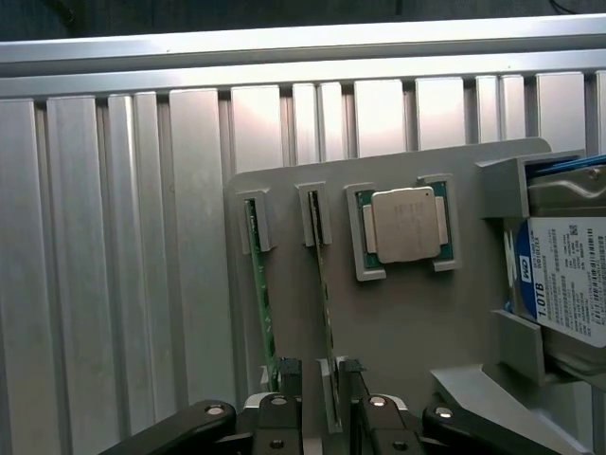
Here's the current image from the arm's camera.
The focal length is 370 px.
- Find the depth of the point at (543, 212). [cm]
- Around 19.0 centimetres.
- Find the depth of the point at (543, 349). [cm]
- Around 20.5 centimetres.
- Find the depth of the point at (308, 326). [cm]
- Around 23.6 centimetres.
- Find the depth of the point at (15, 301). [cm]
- Around 24.1 centimetres.
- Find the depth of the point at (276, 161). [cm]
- Around 24.1 centimetres.
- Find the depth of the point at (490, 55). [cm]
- Around 24.2 centimetres.
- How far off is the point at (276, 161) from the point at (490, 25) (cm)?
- Around 16.7 centimetres.
